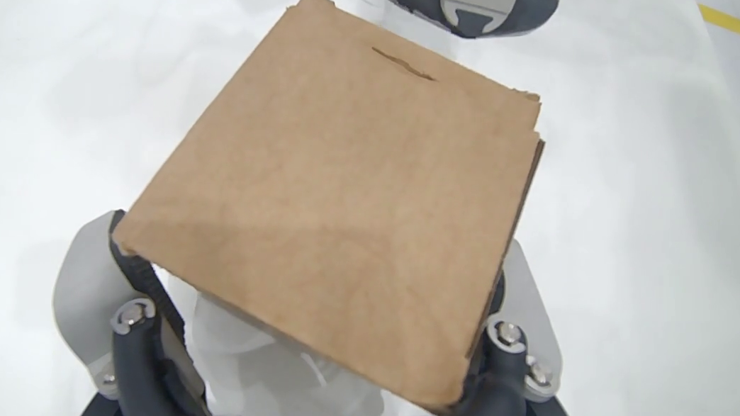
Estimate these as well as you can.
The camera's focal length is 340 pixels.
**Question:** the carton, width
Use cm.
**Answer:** 8.6

